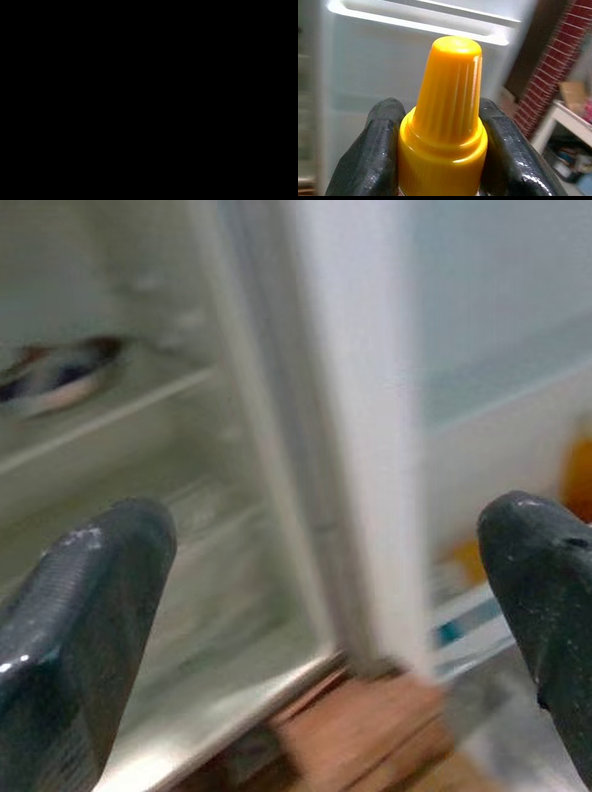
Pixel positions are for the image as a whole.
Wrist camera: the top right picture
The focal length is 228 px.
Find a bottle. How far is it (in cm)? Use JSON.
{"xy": [442, 129], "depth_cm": 6.3}
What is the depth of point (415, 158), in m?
0.07
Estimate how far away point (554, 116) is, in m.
1.31
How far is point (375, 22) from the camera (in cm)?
39.6
